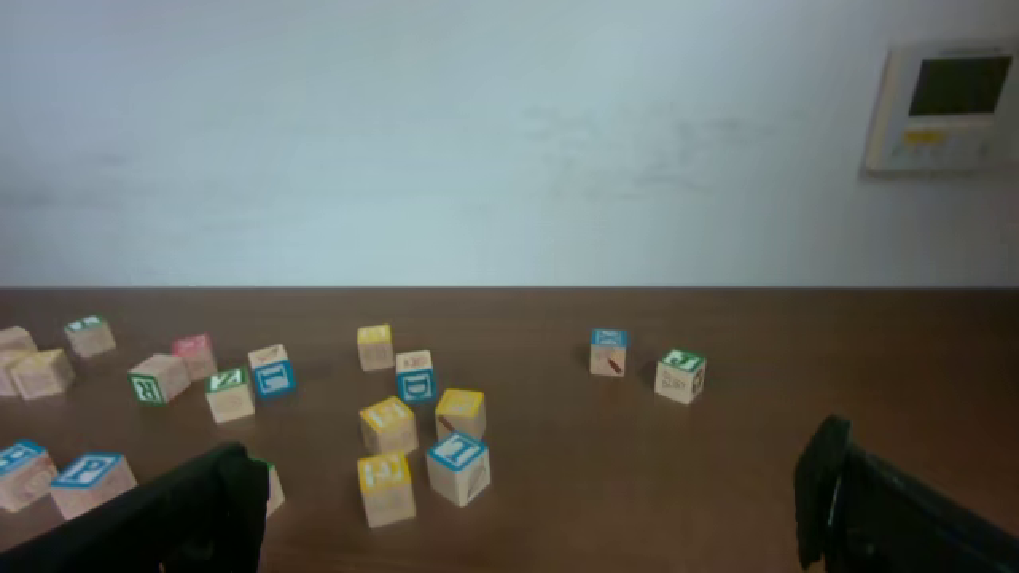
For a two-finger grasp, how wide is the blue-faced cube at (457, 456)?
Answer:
4.6 cm.
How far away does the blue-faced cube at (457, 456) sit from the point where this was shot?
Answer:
33.5 cm.
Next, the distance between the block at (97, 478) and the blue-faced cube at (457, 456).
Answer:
23.2 cm.
